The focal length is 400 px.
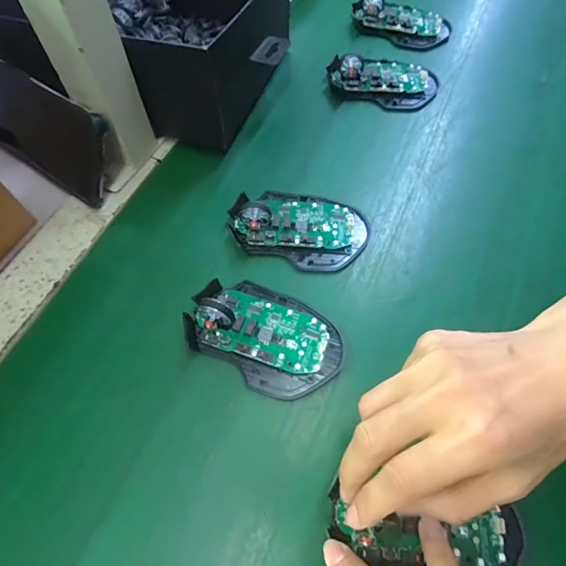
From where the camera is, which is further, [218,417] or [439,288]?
[439,288]

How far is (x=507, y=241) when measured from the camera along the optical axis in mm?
357

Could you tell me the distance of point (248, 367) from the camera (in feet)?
0.940

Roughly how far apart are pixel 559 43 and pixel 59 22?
0.581 m

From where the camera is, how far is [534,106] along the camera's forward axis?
18.00 inches

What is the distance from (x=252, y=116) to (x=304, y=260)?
0.184 metres

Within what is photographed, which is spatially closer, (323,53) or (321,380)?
(321,380)

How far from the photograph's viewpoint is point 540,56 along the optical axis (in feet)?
1.626

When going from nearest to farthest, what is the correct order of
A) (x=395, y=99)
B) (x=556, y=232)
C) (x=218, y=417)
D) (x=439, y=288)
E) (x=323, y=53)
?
1. (x=218, y=417)
2. (x=439, y=288)
3. (x=556, y=232)
4. (x=395, y=99)
5. (x=323, y=53)

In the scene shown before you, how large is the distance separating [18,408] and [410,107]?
1.469 feet

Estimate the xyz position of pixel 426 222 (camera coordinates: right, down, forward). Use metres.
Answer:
(0.129, -0.055, 0.359)

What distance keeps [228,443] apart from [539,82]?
0.518m

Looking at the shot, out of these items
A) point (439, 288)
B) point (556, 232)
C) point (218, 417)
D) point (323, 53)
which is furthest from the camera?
point (323, 53)

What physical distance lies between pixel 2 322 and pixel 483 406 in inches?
13.03

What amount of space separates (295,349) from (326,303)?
0.166 ft

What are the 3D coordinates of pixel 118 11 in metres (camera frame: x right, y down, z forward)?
(-0.180, -0.297, 0.437)

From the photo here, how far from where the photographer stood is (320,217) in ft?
1.135

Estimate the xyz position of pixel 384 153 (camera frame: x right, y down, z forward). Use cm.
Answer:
(10.2, -13.1, 40.2)

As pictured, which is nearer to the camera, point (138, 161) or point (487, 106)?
point (138, 161)

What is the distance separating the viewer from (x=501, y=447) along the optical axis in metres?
0.159

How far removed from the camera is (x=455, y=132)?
423mm

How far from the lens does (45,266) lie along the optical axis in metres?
0.330

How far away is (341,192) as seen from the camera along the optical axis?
37.3 cm
